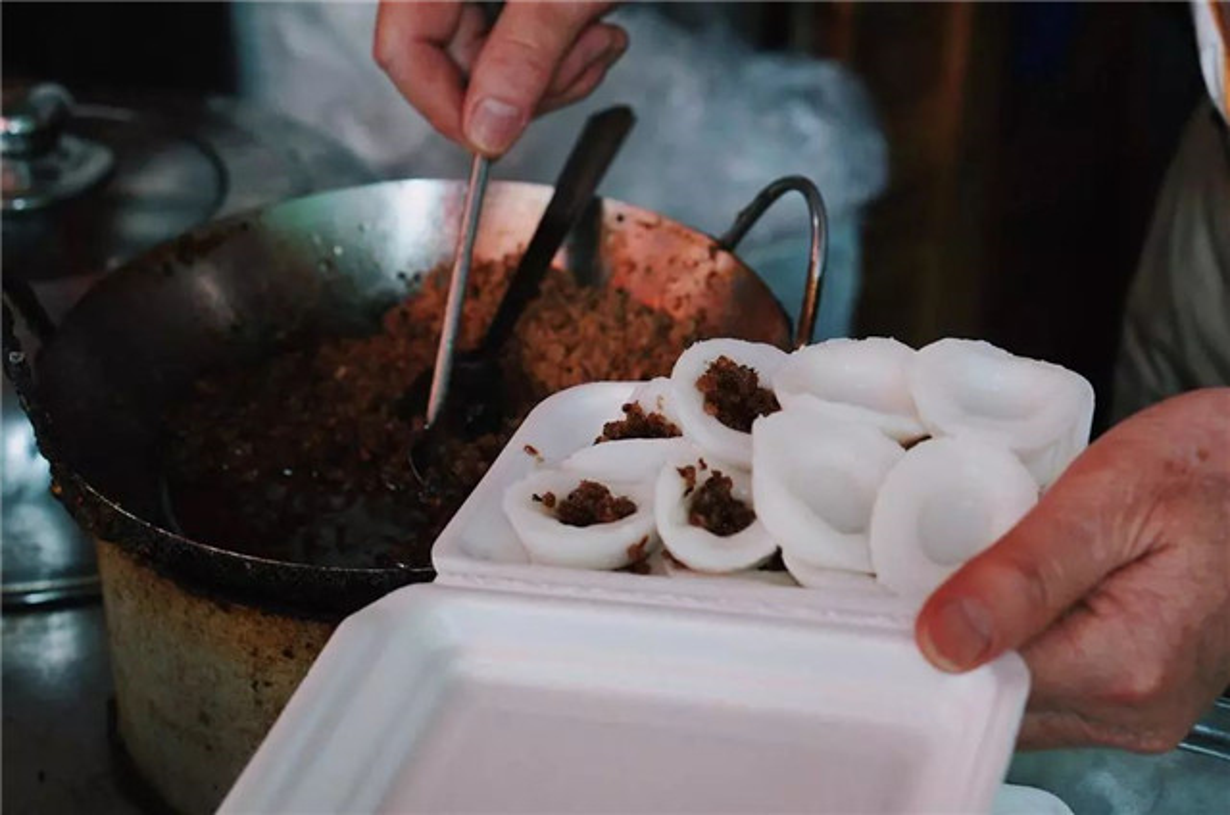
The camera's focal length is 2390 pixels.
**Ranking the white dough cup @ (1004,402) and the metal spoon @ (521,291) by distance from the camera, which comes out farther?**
the metal spoon

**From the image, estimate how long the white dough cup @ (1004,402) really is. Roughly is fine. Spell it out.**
six centimetres

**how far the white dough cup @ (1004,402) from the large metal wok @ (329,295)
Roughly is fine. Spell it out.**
forty-three centimetres

